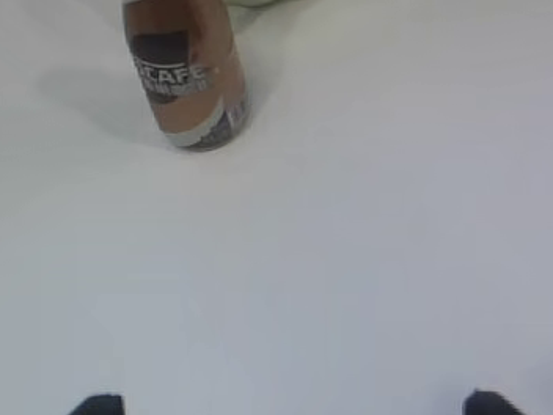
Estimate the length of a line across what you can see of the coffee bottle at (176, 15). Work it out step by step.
True size ≈ 5.3 cm
Endpoints: (126, 29), (223, 4)
Size in pixels = √((223 − 126)² + (29 − 4)²) = 100 px
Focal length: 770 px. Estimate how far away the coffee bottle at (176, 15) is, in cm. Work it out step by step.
Distance = focal length × true size / size in pixels = 770 × 5.3 / 100 = 40.8 cm
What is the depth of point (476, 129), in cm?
44.3
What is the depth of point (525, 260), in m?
0.387
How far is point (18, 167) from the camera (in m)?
0.482
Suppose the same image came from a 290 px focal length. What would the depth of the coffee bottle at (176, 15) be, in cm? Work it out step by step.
Distance = focal length × true size / size in pixels = 290 × 5.3 / 100 = 15.4 cm
